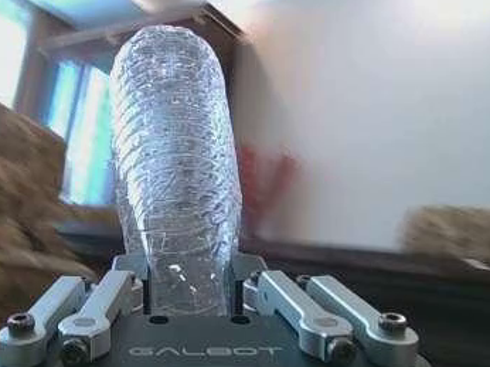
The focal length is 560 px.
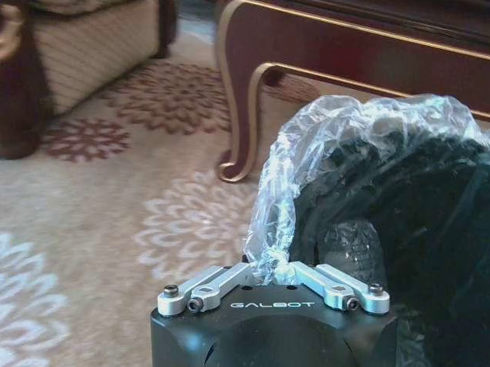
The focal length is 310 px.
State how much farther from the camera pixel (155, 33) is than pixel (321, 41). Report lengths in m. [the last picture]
~0.69 metres.
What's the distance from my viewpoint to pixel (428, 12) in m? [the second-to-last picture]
~3.01 metres.
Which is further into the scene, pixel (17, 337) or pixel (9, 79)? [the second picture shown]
Pixel (9, 79).
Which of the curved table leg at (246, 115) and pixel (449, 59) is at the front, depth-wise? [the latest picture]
Pixel (449, 59).
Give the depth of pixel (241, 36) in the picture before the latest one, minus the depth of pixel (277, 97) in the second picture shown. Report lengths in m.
2.32 metres.
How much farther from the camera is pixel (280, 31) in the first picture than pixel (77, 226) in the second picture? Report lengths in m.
2.85 metres.
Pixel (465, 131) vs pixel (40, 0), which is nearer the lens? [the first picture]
Pixel (465, 131).
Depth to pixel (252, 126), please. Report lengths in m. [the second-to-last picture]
~3.39 metres.
